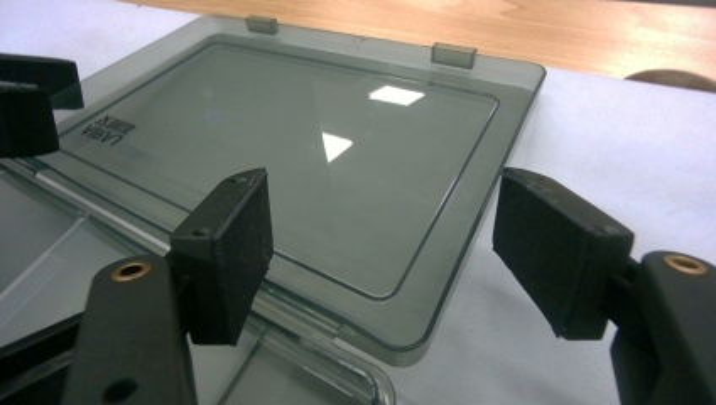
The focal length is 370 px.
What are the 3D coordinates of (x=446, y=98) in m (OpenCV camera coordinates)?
(0.041, -0.048, 0.168)

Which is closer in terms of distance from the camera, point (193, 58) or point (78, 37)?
point (193, 58)

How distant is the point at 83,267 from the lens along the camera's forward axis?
0.482ft

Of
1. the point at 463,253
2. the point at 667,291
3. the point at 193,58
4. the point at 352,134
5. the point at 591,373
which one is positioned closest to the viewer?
the point at 667,291

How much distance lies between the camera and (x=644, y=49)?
195mm

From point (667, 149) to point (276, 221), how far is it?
0.149 m

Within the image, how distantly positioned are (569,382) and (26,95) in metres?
0.189

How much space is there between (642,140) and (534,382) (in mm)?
101

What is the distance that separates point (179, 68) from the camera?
222 millimetres

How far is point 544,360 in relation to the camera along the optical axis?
0.102 metres

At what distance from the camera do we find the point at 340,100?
0.593 ft

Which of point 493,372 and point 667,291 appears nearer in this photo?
point 667,291

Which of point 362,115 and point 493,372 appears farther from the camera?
point 362,115

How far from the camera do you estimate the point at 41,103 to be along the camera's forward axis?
0.126m

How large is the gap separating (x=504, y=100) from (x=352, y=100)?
0.070 meters

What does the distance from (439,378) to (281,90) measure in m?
0.155

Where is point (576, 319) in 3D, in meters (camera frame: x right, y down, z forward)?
(0.041, 0.022, 0.068)

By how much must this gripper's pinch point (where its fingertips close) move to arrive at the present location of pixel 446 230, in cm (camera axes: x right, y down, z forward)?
(2.3, 0.3, 1.8)

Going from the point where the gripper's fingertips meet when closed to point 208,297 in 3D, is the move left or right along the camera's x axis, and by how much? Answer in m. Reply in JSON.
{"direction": "left", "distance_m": 0.037}

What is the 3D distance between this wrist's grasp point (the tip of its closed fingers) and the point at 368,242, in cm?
2.2

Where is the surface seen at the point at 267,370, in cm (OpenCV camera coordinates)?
(-2.8, 5.2, 11.3)

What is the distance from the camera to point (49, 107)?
0.129 meters

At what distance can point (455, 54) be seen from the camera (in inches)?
6.87

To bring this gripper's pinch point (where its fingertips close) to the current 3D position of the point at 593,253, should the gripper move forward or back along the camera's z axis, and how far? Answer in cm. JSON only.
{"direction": "back", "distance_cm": 4.9}

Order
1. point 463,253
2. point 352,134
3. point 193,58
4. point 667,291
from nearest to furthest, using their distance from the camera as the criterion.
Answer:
point 667,291 < point 463,253 < point 352,134 < point 193,58

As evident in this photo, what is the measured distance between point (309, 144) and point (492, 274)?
9.5cm

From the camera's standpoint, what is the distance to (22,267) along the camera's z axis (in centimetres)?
14.0
